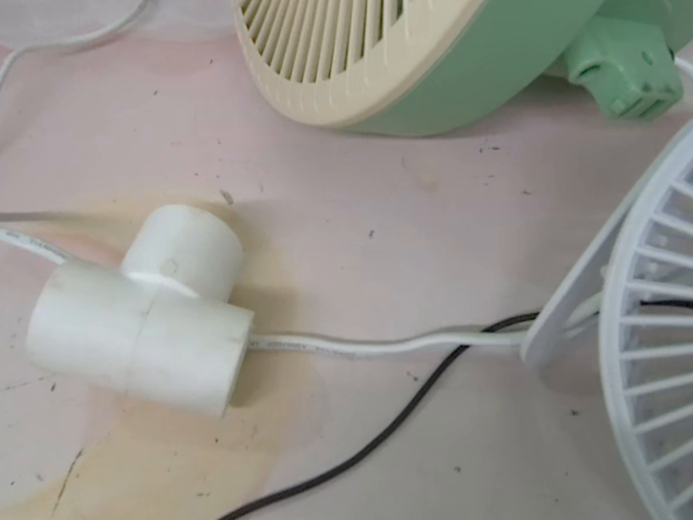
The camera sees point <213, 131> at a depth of 27.8 cm.
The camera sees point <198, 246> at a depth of 19.8 cm.
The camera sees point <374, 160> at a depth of 25.7 cm.
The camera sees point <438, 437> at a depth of 18.9 cm.
